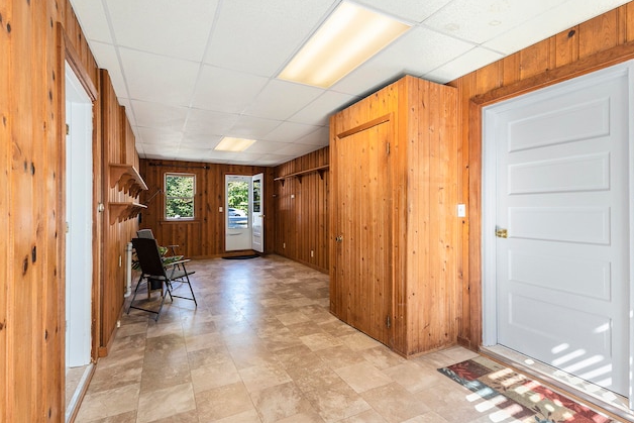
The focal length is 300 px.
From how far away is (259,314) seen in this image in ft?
12.0

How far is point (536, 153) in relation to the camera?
240 cm

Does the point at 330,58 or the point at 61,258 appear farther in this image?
the point at 330,58

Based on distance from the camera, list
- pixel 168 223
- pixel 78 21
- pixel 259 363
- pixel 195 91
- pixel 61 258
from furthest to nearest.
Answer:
pixel 168 223 > pixel 195 91 > pixel 259 363 > pixel 78 21 > pixel 61 258

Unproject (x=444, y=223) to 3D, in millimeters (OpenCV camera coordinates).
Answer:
(1198, 113, 2782)

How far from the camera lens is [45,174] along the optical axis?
1.36m

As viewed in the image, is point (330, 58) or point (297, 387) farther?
point (330, 58)

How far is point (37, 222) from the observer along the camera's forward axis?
1258 millimetres

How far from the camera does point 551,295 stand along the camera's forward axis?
232 cm

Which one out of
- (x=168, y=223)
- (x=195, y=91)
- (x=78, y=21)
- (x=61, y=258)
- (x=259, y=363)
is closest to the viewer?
(x=61, y=258)

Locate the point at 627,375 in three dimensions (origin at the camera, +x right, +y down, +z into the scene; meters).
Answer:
(1.98, 1.04, 1.89)

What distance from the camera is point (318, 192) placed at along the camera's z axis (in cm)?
633

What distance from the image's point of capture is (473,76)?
2.69 metres

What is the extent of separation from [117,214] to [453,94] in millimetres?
3534

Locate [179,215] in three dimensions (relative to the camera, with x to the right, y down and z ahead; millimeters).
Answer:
(-3497, 101, 7549)

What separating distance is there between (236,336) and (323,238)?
10.9 ft

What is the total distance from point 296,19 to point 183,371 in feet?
8.99

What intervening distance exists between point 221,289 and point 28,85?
4043mm

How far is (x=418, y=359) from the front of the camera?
101 inches

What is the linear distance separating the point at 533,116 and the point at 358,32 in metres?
1.56

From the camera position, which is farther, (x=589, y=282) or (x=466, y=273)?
(x=466, y=273)

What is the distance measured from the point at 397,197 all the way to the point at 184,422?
227 centimetres

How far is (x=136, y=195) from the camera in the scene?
505 cm
